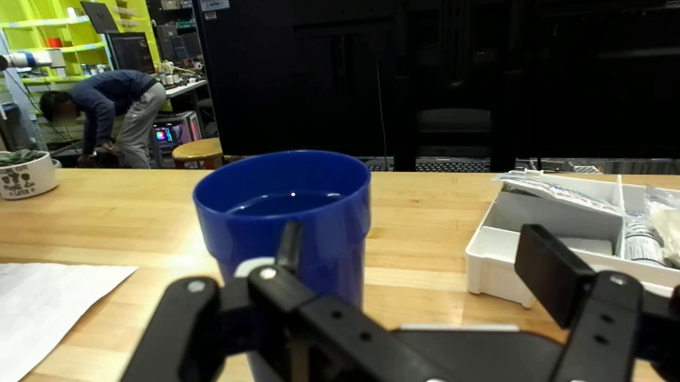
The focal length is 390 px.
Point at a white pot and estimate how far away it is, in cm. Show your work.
Position in the image: (26, 181)
Edge pixels: (21, 163), (32, 196)
Span in pixels = sqrt((32 - 21)**2 + (196 - 163)**2) = 35 px
Real span ~ 5.6 cm
Depth = focal length * real span / span in pixels = 390 * 5.6 / 35 = 62.4 cm
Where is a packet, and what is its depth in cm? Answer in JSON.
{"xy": [563, 195], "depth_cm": 33.4}
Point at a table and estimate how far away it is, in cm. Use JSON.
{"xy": [132, 223], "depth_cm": 51.7}
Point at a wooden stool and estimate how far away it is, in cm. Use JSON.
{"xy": [196, 150], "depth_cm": 205.3}
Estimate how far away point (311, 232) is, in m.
0.16
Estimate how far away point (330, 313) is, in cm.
8.9
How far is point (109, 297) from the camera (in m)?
0.36
